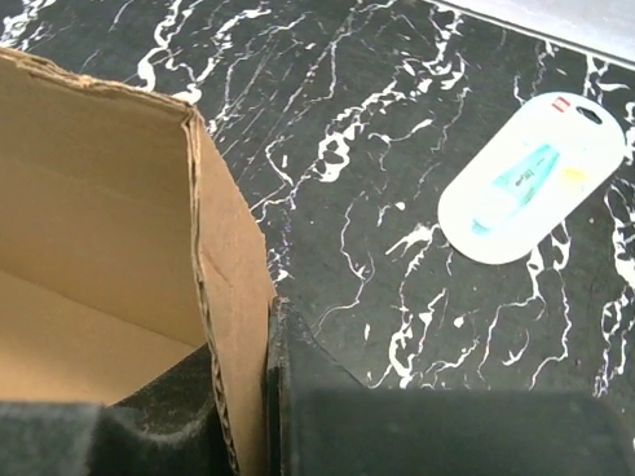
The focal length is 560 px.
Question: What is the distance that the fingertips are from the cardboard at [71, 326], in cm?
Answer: 23.6cm

